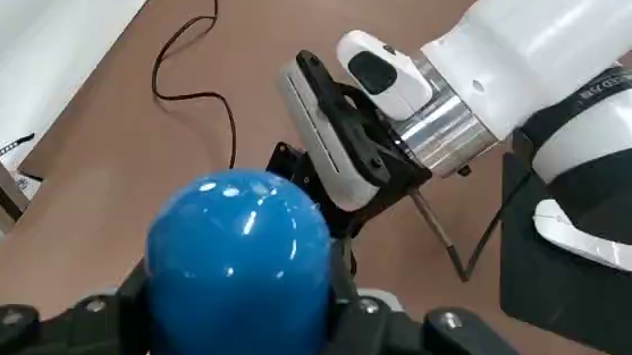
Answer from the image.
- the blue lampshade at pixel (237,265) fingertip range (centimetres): 5.0
